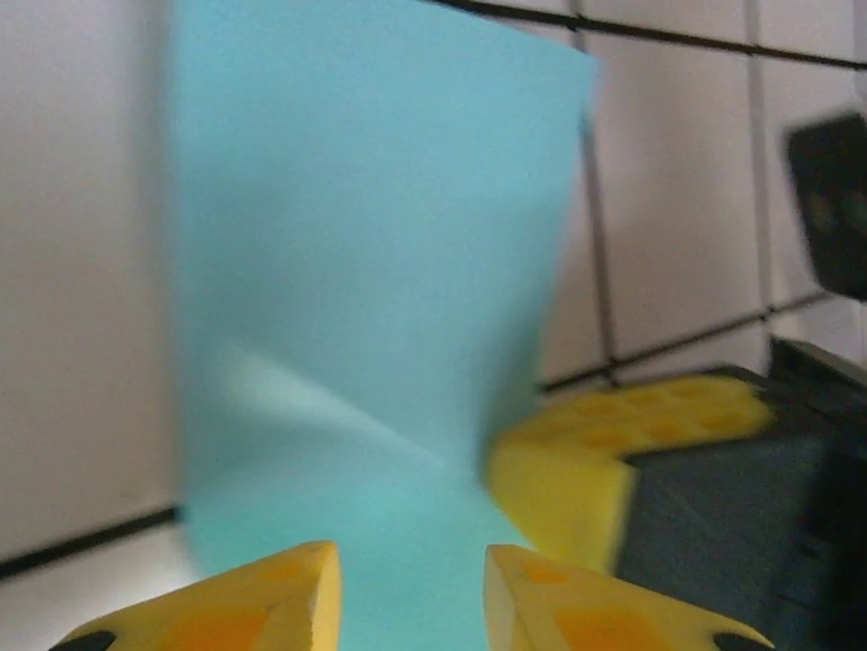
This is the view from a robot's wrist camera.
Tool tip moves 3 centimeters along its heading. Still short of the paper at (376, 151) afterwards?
Yes
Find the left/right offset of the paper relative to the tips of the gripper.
Left by 0.7 centimeters
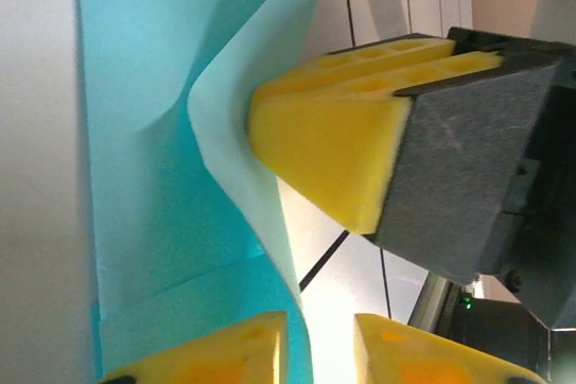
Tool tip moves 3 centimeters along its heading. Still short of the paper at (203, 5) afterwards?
Yes
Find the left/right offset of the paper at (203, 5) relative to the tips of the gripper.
Left by 2.9 centimeters
